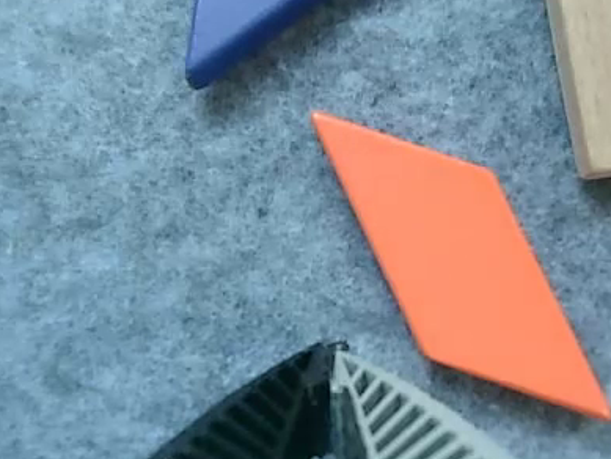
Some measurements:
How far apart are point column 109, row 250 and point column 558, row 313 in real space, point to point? around 8.3 cm
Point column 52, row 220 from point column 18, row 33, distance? around 3.7 cm
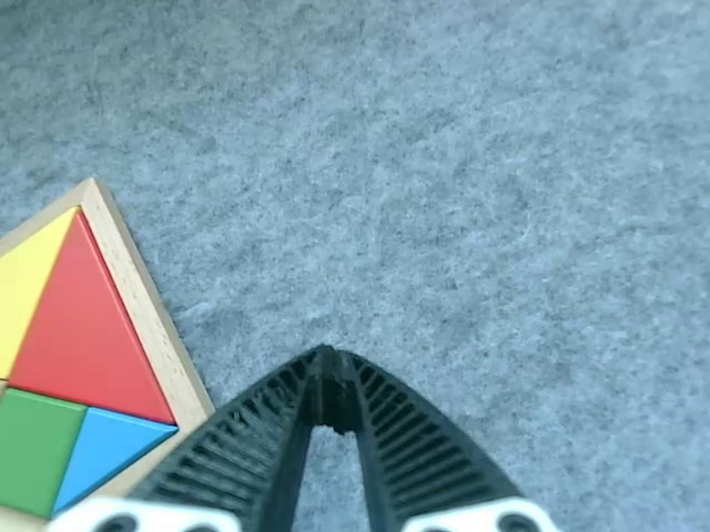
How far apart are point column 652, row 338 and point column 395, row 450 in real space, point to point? around 9.3 cm
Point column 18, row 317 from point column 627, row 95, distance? around 23.0 cm
